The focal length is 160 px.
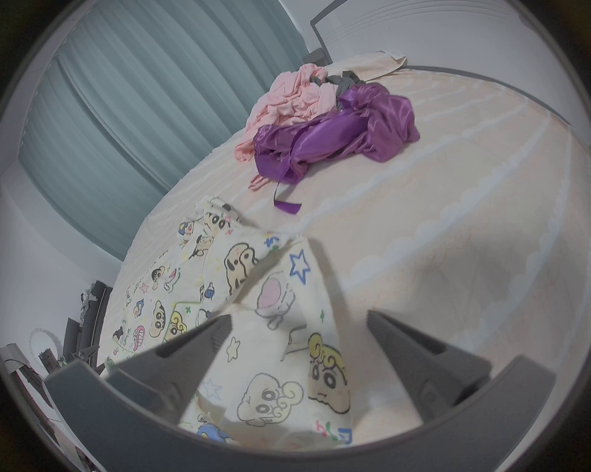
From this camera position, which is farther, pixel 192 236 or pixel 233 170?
pixel 233 170

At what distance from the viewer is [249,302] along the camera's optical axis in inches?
5.43

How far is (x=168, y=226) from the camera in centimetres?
43.1

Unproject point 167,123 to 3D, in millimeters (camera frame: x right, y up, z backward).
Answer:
(-1019, 910, -892)

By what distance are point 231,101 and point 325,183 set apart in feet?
4.452

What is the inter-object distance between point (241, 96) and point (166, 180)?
1.003m

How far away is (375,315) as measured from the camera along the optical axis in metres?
0.081

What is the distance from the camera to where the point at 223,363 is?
11.3cm

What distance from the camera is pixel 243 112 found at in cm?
103.7

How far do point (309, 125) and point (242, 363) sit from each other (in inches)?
10.79

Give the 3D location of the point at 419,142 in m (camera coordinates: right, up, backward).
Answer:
(0.158, 0.119, -0.149)

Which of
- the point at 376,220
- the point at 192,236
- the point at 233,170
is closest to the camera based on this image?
the point at 376,220

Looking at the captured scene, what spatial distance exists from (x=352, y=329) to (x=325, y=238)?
3.07 inches

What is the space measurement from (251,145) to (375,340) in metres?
0.424

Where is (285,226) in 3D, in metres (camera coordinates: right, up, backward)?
(-0.010, 0.011, -0.173)

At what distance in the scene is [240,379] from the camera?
0.323 feet

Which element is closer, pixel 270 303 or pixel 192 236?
pixel 270 303

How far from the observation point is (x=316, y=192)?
18.2 cm

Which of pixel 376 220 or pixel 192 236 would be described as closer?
pixel 376 220

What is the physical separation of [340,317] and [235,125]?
1.475 m

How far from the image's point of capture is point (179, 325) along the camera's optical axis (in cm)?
14.8

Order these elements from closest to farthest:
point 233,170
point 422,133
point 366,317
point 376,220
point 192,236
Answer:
point 366,317 → point 376,220 → point 422,133 → point 192,236 → point 233,170

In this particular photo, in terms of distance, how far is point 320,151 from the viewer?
0.178m
